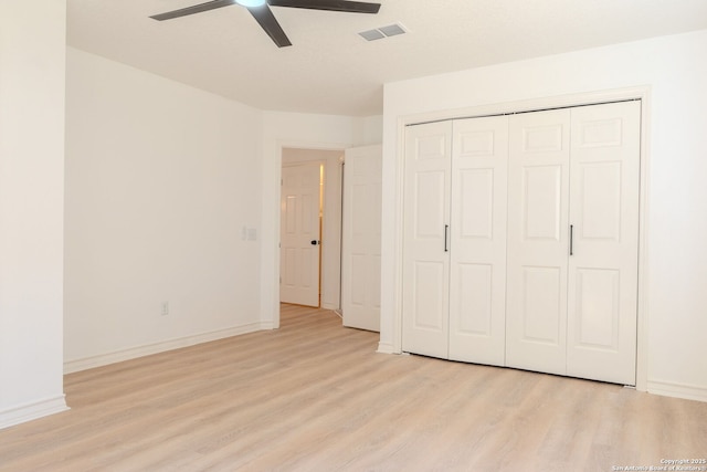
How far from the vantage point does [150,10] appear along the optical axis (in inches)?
121

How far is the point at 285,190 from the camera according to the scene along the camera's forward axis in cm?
736

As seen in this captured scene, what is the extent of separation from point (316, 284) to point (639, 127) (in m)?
4.65

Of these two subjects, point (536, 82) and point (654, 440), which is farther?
point (536, 82)

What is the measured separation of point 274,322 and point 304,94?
252 cm

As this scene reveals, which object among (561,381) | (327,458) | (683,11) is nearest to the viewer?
(327,458)

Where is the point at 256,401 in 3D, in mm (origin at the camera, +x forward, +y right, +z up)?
(3082, -612, -1048)

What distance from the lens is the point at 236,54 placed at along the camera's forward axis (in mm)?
3818

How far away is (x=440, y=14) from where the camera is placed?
306 centimetres

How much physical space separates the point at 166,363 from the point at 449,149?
2961 mm

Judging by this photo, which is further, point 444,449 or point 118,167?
point 118,167

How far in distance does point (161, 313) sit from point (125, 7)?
257cm

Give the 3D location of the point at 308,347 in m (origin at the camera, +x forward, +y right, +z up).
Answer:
(4.61, -0.42, -1.06)

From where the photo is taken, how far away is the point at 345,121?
5.76 metres

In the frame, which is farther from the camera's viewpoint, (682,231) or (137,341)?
(137,341)

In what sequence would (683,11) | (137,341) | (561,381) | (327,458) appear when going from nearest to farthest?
(327,458) → (683,11) → (561,381) → (137,341)

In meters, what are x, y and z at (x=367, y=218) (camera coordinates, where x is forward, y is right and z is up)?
(5.54, 0.16, 0.20)

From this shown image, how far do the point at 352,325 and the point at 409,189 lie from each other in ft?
6.47

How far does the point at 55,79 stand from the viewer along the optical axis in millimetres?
2844

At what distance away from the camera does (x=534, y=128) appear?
3.81 meters

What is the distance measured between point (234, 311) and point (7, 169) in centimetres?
289

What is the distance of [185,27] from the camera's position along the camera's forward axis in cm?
331

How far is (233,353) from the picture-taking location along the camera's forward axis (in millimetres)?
4383
